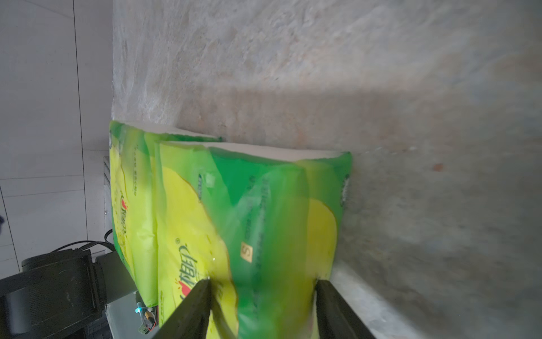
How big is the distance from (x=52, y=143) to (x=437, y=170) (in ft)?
2.073

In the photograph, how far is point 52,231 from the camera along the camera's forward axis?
472 millimetres

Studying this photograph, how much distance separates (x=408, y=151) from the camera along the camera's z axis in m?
0.088

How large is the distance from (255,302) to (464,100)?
4.36 inches

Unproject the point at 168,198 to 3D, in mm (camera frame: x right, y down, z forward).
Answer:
(-55, 11, 112)

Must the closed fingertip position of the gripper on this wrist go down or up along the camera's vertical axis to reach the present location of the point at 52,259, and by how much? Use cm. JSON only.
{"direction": "down", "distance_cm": 3.8}

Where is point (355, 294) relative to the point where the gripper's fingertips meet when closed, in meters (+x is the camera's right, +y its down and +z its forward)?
(0.053, 0.012, 0.015)

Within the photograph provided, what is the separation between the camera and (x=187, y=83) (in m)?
0.208

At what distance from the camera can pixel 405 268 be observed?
0.093 m

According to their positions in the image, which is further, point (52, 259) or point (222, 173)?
point (52, 259)

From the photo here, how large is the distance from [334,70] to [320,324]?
0.122m

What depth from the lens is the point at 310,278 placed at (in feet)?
0.263

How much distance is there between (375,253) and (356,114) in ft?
0.230

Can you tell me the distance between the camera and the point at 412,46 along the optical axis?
0.084 meters

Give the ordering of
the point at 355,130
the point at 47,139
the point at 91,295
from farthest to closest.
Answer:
1. the point at 47,139
2. the point at 91,295
3. the point at 355,130

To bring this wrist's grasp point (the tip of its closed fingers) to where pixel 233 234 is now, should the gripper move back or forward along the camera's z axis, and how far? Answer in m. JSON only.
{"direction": "back", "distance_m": 0.020}

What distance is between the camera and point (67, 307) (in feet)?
0.749

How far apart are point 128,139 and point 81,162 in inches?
18.07

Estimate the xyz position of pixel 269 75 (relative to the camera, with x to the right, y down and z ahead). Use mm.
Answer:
(5, -69, 136)

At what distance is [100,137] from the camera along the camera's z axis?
45.8 centimetres

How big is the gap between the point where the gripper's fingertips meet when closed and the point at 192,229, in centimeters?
4.5

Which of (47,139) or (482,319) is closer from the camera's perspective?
(482,319)

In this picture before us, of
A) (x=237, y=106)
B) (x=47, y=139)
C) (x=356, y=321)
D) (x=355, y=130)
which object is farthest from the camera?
(x=47, y=139)

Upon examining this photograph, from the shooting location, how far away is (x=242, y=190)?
0.071 meters

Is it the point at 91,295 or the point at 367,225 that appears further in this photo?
the point at 91,295

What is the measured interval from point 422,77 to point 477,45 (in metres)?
0.017

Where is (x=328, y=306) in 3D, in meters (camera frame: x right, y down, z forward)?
(0.026, 0.047, 0.075)
